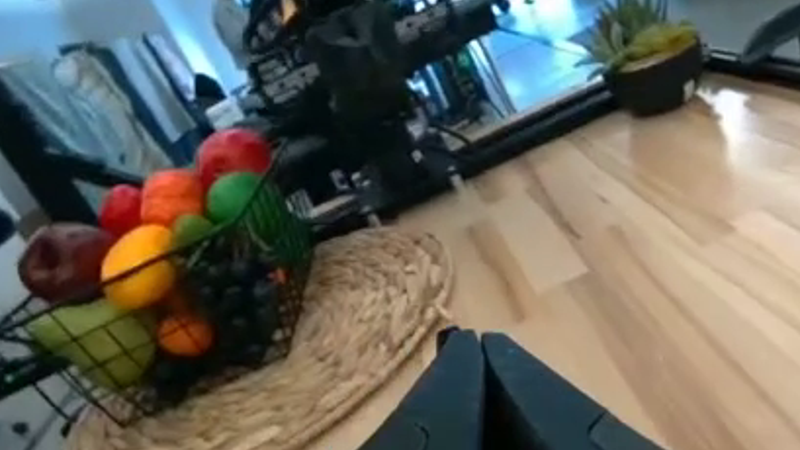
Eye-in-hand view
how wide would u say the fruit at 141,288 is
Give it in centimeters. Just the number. 5.7
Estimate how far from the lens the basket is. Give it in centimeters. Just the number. 51.0
